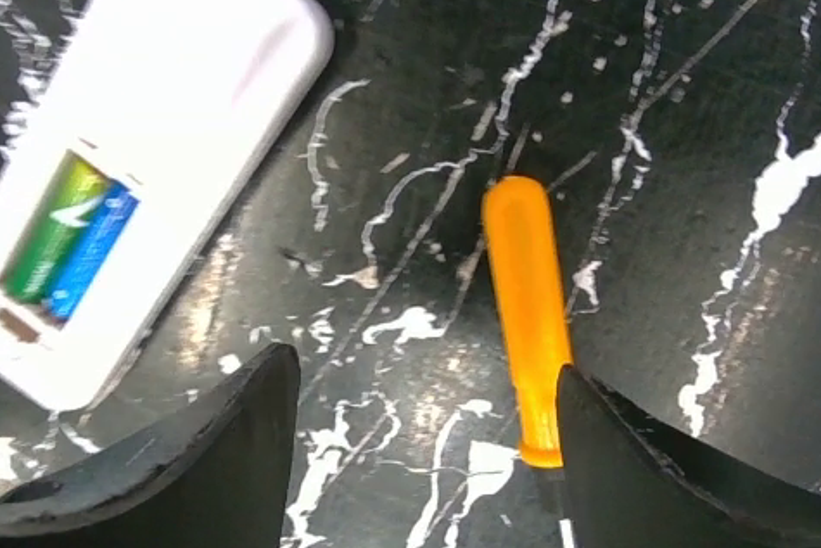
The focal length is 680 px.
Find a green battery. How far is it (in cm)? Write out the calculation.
Pixel: (82, 189)
Opposite edges: (36, 222), (72, 243)
Apparent size = √((72 - 36)² + (243 - 222)²) = 42 px
Real size ≈ 1.0 cm
Distance = focal length · real size / apparent size = 680 · 1.0 / 42 = 16.2 cm
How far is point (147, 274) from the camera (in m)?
0.171
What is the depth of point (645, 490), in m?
0.093
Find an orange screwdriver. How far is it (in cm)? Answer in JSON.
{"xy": [519, 232], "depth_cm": 16.3}
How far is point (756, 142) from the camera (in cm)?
15.9
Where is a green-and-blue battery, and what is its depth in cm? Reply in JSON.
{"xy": [120, 203], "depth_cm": 16.2}
